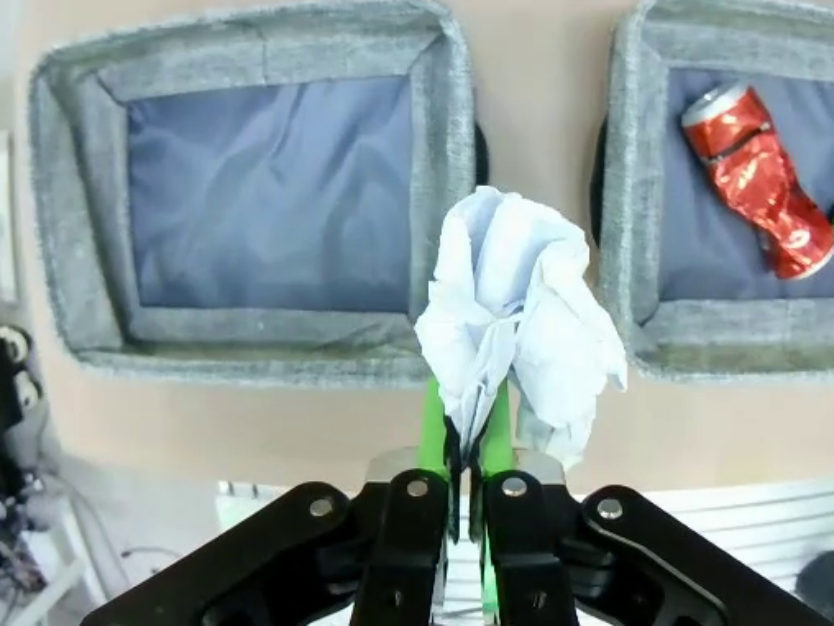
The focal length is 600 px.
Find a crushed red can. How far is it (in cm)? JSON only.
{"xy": [729, 128], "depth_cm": 31.8}
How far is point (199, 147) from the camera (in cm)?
39.4
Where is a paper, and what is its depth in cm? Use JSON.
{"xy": [514, 309], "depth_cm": 13.7}
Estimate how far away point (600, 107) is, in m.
0.369
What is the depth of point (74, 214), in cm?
36.3
